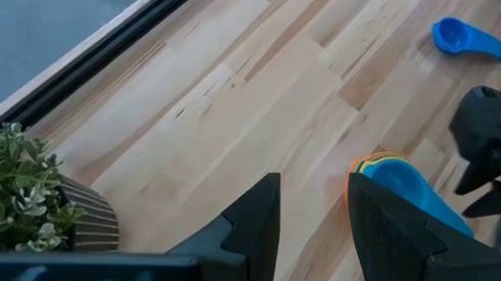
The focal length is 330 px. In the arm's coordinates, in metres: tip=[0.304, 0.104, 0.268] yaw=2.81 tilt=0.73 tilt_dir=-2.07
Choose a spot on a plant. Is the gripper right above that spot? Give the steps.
Plant: at (10, 190)
Going straight down, the gripper lands at: (261, 239)
Offset right in the image: about -0.153 m
Offset up in the image: about 0.014 m
Image right, in the arm's axes = (cos(yaw), sin(yaw)) = (cos(2.81), sin(2.81)) = (-0.946, 0.326)
Image up, in the arm's axes = (-sin(yaw), cos(yaw)) = (-0.326, -0.946)
Move = offset right * image right + offset up * image up = -0.153 * (-0.946, 0.326) + 0.014 * (-0.326, -0.946) = (0.140, -0.063) m
Goal = tip + move = (0.304, 0.104) + (0.140, -0.063) = (0.444, 0.041) m
Length of the move = sqrt(0.140^2 + (-0.063)^2) = 0.154 m
Lined up (within 0.02 m)? 0.154 >= 0.02, so no
